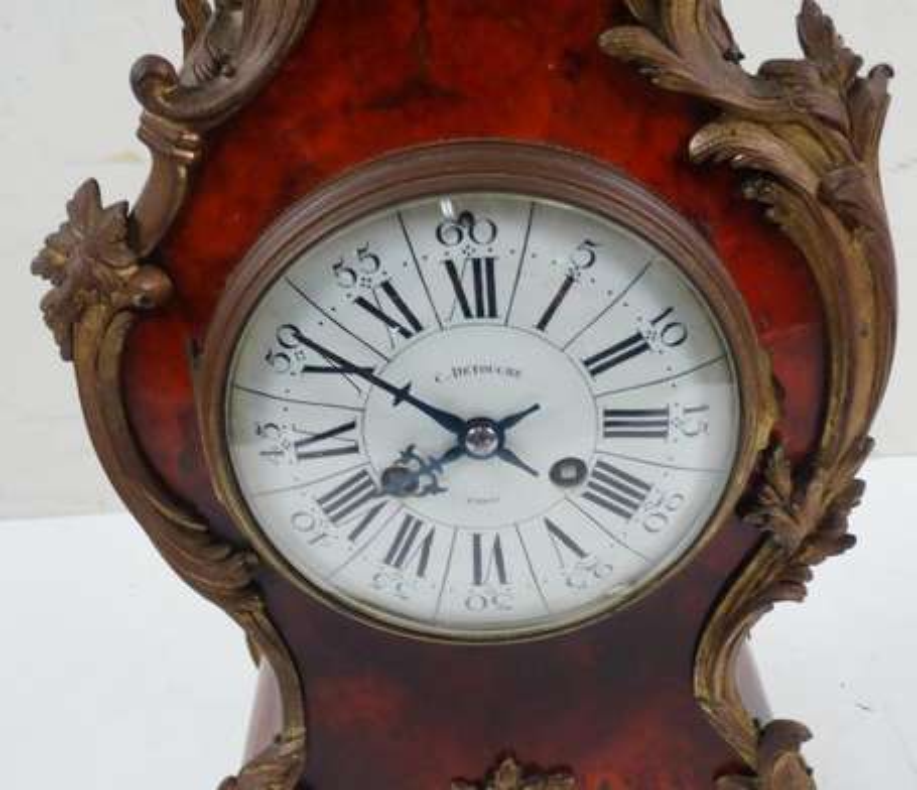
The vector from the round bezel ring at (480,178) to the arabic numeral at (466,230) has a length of 0.015 m.
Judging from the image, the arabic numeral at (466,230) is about 0.016 m long.
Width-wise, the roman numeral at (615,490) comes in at 0.010 m.
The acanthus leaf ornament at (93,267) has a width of 0.034 m.
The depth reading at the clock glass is 0.613 m.
